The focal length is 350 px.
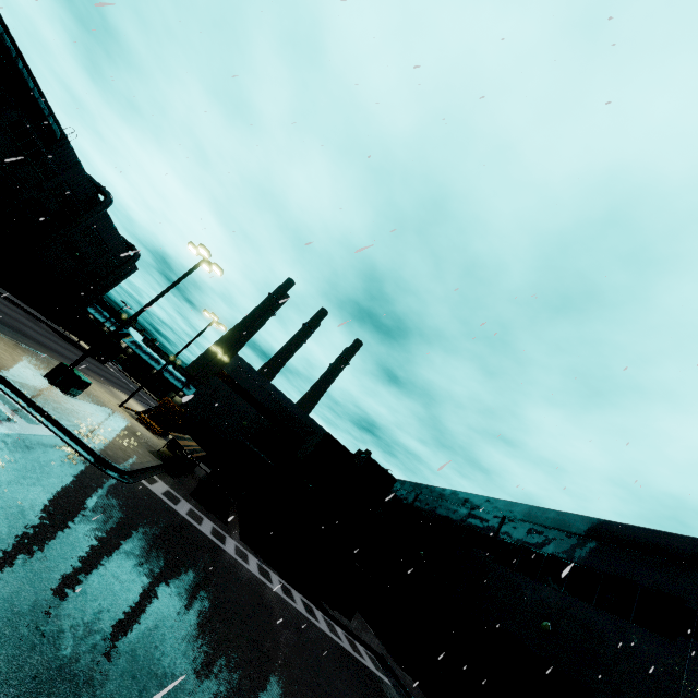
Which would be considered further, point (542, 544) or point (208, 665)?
point (542, 544)

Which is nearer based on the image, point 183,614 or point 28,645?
point 28,645

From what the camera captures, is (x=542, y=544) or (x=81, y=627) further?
(x=542, y=544)

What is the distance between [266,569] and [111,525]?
10529 mm

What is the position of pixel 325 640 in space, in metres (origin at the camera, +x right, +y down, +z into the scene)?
(-0.95, 11.83, 14.16)

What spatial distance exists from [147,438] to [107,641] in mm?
20595

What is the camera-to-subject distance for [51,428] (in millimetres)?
12055

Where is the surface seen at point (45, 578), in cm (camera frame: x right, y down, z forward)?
(-498, 376, 572)

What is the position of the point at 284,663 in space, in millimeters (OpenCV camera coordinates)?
(-1765, 8558, 9492)

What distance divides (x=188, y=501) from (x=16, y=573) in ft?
44.6

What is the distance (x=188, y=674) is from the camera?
6.23 metres

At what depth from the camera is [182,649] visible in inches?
266

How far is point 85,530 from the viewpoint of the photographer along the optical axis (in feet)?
26.1

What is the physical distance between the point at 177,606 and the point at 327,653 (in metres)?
7.94

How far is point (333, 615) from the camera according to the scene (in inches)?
706

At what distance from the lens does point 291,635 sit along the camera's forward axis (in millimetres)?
11844

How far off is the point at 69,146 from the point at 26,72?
29.4 feet

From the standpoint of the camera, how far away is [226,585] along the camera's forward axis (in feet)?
37.6

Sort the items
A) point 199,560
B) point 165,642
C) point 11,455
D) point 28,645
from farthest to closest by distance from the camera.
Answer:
point 199,560, point 11,455, point 165,642, point 28,645

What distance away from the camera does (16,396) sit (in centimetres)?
1223

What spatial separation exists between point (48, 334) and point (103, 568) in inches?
1635

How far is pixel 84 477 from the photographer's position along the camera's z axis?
34.9 ft

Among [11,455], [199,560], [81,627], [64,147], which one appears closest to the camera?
[81,627]
